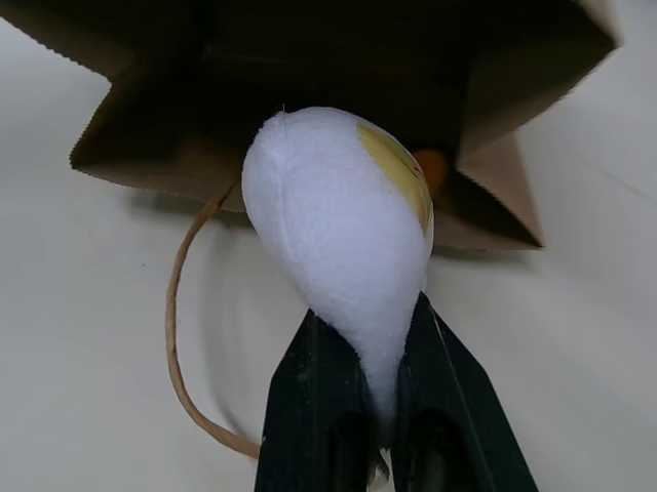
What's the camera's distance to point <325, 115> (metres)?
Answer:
0.083
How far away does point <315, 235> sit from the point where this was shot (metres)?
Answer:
0.065
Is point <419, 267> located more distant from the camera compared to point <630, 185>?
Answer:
nope
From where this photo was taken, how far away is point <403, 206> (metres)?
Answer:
0.071
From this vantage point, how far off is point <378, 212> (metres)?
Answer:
0.067
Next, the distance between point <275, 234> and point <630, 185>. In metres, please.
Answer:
0.203
